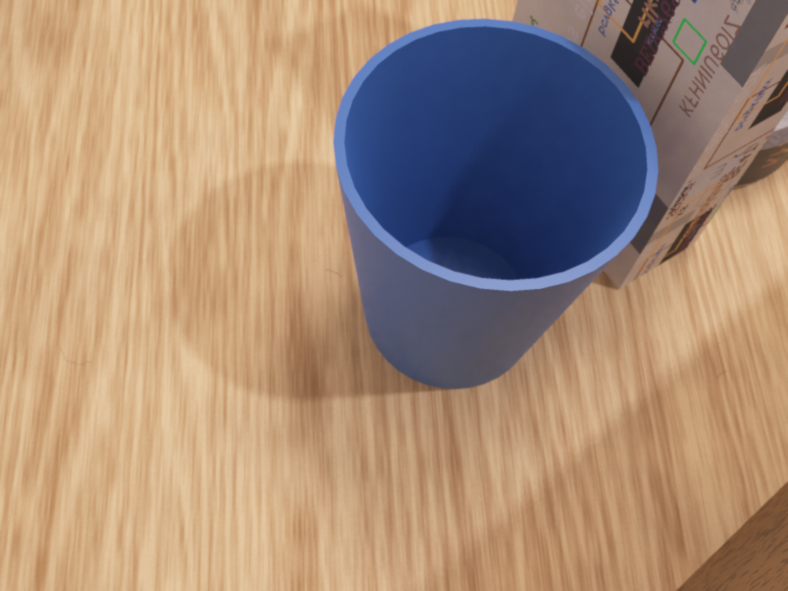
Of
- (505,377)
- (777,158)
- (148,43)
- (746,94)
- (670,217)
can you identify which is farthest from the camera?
(148,43)

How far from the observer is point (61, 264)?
0.363m

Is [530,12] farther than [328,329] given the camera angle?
No

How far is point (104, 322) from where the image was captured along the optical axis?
0.354 metres

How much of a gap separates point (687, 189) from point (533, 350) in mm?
82

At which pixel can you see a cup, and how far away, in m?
[485, 190], 0.351 m

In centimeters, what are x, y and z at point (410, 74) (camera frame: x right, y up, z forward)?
(0.5, 6.6, 29.8)

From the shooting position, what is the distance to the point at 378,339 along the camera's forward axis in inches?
13.51

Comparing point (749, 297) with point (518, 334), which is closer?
point (518, 334)

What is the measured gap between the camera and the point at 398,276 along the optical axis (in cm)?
26.9

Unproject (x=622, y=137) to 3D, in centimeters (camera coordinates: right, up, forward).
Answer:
(6.6, 4.6, 28.9)

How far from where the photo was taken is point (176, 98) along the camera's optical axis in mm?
399

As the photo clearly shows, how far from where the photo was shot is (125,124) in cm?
39.2

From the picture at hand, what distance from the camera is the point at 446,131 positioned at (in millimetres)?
327

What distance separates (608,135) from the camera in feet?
0.970

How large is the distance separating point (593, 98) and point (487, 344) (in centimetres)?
7.9

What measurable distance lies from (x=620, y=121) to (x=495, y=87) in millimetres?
43

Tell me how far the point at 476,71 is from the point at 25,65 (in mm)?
199
